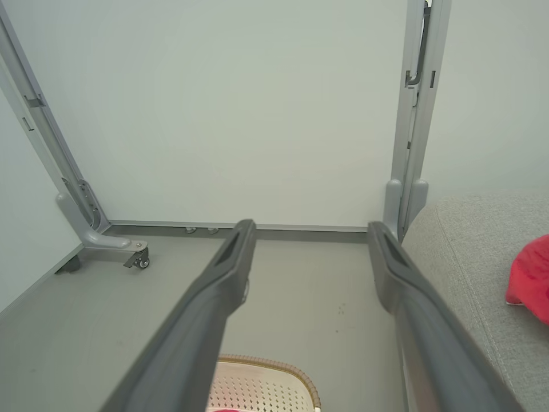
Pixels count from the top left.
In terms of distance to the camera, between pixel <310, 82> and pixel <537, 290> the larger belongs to pixel <310, 82>.
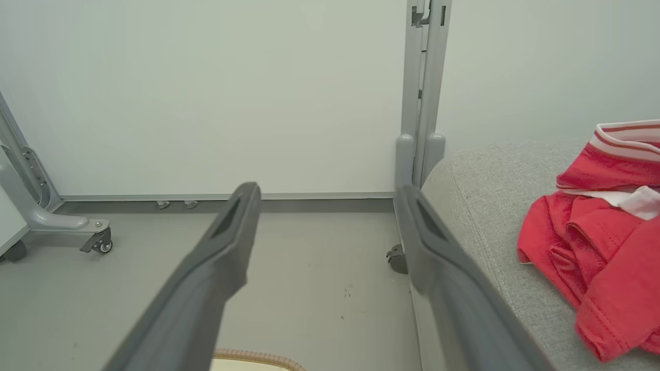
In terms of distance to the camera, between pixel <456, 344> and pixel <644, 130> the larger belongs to pixel <644, 130>.
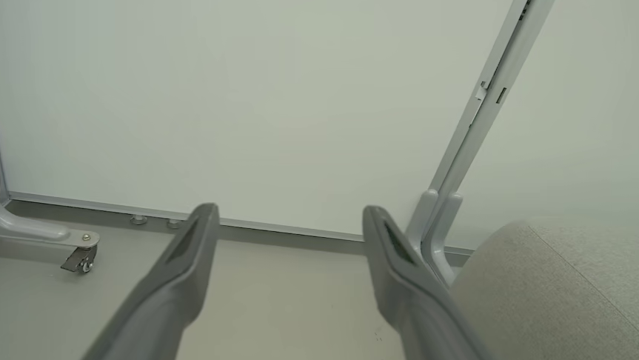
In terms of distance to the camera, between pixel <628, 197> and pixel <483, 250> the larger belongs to pixel <628, 197>.
